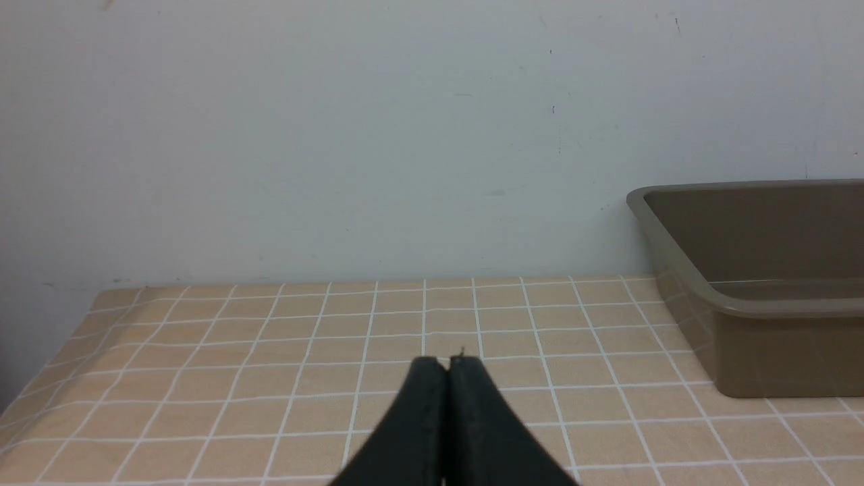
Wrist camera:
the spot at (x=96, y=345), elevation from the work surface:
0 centimetres
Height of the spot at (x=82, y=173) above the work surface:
12 centimetres
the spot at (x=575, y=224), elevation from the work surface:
5 centimetres
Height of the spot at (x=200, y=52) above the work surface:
23 centimetres
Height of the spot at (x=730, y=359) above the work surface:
4 centimetres
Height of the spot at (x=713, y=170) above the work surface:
10 centimetres
